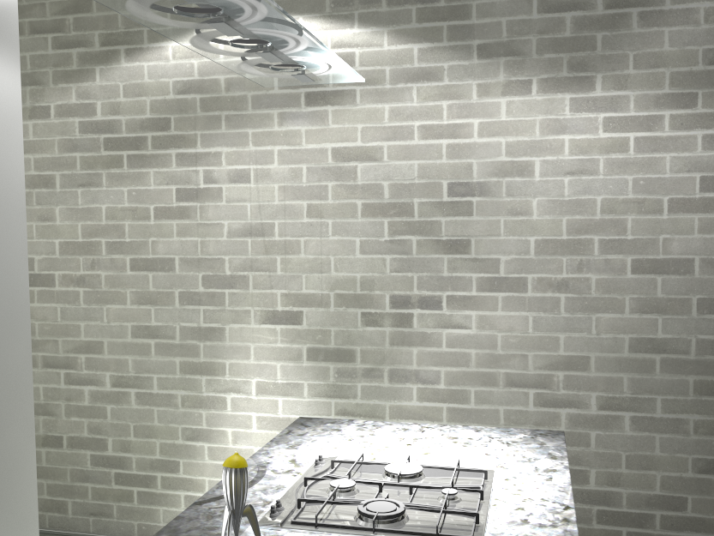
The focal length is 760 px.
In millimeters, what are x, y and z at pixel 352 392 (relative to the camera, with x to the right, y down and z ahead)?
(-21, 601, 3662)

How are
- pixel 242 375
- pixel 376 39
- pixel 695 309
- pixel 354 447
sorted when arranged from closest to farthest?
pixel 354 447 < pixel 695 309 < pixel 376 39 < pixel 242 375

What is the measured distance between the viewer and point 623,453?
339cm

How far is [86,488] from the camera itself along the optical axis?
13.2 feet

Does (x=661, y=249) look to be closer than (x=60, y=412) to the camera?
Yes

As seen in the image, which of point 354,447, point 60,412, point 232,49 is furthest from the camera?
point 60,412

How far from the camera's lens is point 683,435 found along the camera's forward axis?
333 cm

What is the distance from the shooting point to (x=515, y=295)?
3461 millimetres

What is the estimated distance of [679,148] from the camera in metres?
3.27

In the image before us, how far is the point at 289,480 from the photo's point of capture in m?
1.99

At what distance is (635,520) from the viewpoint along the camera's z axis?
3395 millimetres

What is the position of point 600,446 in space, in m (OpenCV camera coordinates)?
(1.09, 0.80, 3.41)

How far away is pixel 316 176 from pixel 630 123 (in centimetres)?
142

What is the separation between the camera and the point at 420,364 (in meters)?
3.58

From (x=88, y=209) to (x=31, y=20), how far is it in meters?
1.03

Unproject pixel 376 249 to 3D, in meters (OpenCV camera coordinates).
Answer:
(0.09, -0.09, 3.60)

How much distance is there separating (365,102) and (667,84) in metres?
1.31

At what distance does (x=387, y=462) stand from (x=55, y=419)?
2.62 metres

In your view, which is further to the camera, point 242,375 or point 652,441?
point 242,375

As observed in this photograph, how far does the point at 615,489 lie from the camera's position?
3405 millimetres

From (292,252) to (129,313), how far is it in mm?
942

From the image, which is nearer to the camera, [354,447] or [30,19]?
[354,447]

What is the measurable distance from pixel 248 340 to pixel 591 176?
1793 millimetres
